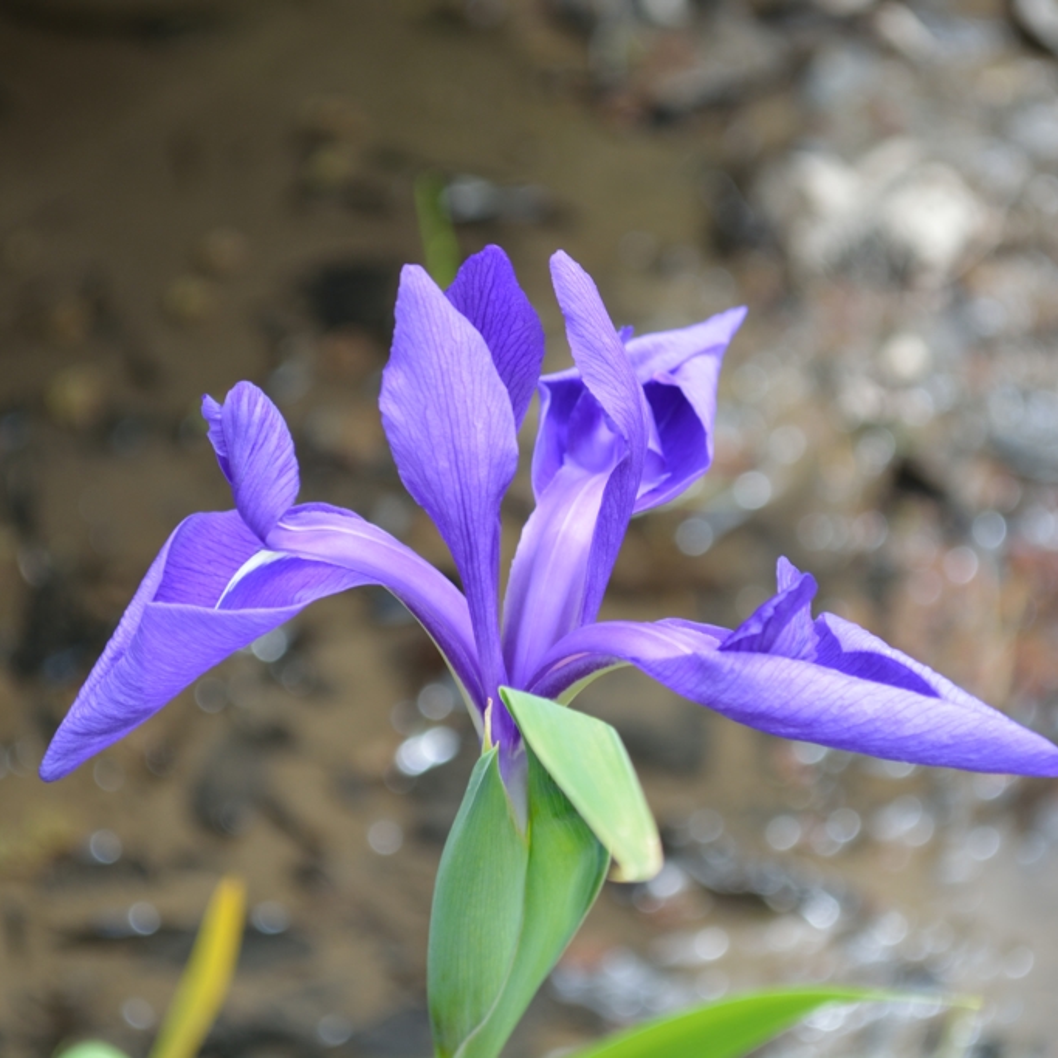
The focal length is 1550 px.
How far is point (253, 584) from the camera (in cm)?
15.8
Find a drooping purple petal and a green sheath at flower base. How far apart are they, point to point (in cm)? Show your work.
Drooping purple petal: at (812, 699), depth ≈ 13.6 cm
Green sheath at flower base: at (594, 779), depth ≈ 13.2 cm
Difference across the image ≈ 2.0 cm
Depth difference = 13.6 - 13.2 = 0.4 cm
Distance = √(difference across the image² + depth difference²) = √(2.0² + 0.4²) = 2.0 cm
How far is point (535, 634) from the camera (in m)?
0.166
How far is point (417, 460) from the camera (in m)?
0.156
